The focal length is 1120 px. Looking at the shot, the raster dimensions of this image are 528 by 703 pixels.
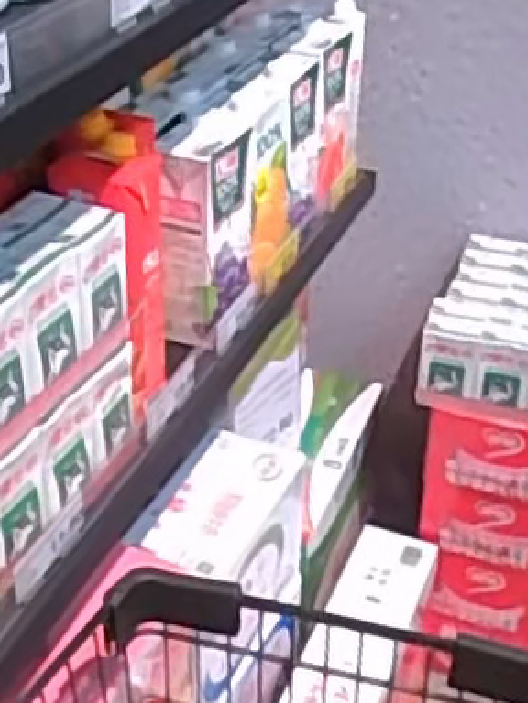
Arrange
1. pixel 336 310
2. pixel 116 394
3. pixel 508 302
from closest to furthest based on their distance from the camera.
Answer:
pixel 116 394, pixel 508 302, pixel 336 310

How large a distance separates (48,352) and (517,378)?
75.4 cm

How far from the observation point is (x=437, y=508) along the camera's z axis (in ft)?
4.998

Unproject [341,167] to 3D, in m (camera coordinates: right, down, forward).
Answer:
(0.090, -0.216, 1.318)

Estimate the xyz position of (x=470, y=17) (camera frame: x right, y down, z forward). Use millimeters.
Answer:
(265, -433, 1458)

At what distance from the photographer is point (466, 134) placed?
5.036 feet

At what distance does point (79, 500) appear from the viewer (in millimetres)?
827

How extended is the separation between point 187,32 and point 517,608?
1.004 m

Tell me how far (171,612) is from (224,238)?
1.221ft

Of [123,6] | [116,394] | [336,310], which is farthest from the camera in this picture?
[336,310]

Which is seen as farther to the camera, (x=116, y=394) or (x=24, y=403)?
(x=116, y=394)

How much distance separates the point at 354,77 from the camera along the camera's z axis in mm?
1323

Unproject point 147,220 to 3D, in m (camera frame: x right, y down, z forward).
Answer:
(-0.089, -0.100, 0.847)

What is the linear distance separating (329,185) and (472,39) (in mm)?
341

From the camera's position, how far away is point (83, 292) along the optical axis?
2.581 feet

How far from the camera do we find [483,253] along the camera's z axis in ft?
5.090

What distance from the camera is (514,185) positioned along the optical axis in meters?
1.543

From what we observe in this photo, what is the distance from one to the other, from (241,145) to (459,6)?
58.0cm

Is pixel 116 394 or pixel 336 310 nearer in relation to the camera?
pixel 116 394

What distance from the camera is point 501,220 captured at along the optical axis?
62.11 inches

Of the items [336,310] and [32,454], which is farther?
[336,310]

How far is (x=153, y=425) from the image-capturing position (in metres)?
0.939

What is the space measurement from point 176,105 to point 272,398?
1.497 feet
